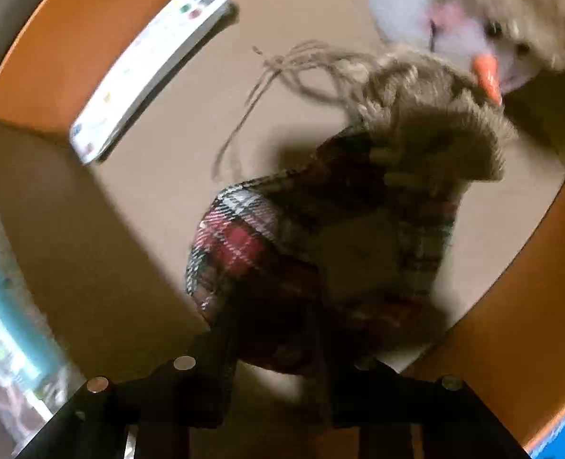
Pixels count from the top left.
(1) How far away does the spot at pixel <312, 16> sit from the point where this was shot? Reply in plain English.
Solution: From the lens, the spot at pixel <312, 16> is about 15.2 centimeters away.
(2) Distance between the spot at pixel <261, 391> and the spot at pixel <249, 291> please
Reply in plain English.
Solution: The distance separating the spot at pixel <261, 391> and the spot at pixel <249, 291> is roughly 6.7 centimeters.
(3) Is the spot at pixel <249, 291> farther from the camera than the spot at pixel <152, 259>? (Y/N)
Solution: N.
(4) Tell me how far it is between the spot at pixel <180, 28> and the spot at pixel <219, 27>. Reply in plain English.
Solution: Measured point to point, the spot at pixel <180, 28> and the spot at pixel <219, 27> are 2.9 centimeters apart.
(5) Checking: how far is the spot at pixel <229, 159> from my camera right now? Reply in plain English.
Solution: The spot at pixel <229, 159> appears at a camera distance of 16.4 centimeters.
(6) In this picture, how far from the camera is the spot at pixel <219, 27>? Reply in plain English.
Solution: The spot at pixel <219, 27> is at a depth of 16.3 centimeters.
